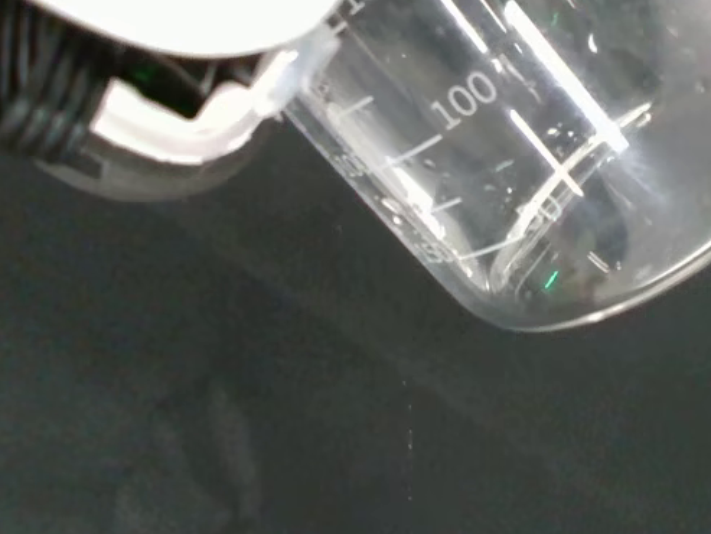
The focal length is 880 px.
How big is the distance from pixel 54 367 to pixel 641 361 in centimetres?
19.3

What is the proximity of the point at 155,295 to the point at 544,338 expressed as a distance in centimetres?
12.9

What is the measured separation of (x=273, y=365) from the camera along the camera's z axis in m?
0.267

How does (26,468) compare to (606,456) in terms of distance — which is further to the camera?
(606,456)

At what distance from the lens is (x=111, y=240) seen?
25.5 cm

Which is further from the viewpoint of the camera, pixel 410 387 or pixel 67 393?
pixel 410 387

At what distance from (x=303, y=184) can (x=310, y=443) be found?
3.16 inches

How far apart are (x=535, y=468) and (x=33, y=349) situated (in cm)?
16.2

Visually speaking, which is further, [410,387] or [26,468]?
[410,387]

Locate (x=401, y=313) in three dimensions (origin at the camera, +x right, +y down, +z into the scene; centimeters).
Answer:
(1.5, 1.5, 28.1)

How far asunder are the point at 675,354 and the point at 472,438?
84 mm

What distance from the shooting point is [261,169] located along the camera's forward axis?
270mm

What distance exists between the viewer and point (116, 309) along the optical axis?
25.4cm

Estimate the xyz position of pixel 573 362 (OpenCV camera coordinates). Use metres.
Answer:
(0.074, 0.033, 0.299)

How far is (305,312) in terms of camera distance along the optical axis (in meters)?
0.272

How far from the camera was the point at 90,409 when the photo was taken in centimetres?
25.0

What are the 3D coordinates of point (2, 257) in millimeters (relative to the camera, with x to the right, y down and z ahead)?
(-97, -3, 246)

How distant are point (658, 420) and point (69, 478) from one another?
195mm

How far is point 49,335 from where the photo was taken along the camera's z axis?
0.249m

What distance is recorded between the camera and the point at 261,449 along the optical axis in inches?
10.40

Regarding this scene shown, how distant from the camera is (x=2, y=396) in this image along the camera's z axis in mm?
244
